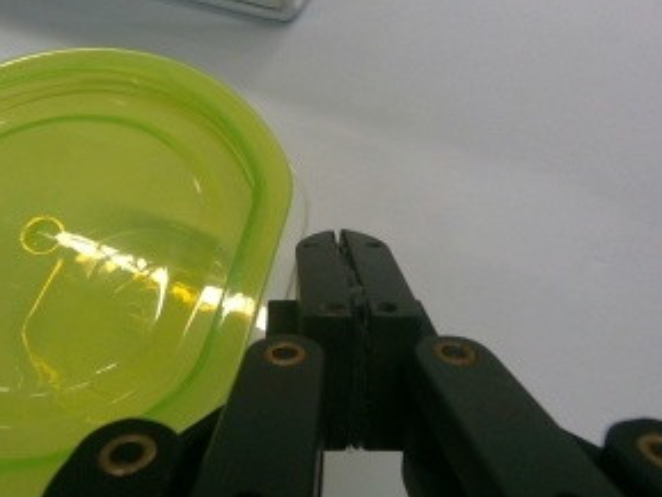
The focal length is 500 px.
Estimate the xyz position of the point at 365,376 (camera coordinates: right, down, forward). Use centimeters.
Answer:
(0.5, 2.0, 8.0)

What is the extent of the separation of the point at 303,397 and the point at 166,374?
0.267ft

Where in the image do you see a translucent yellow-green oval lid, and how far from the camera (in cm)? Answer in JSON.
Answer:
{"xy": [51, 269], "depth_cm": 15.8}

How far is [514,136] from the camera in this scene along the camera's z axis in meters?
0.19

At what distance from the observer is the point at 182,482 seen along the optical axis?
0.06 metres

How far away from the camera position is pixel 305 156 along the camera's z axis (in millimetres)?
183

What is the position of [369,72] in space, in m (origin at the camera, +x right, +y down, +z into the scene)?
(0.015, -0.071, 0.201)

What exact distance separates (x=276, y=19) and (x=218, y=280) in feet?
0.41

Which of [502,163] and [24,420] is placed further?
[502,163]

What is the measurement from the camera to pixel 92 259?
0.16 metres

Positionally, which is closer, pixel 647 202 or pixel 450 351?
pixel 450 351

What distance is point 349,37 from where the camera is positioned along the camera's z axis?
0.685 feet

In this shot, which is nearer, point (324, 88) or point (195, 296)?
point (195, 296)

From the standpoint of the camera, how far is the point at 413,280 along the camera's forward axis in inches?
6.39

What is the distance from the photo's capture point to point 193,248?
0.528 feet

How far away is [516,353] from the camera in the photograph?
0.499 ft

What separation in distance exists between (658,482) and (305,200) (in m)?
0.13

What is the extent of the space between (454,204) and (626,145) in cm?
6.6
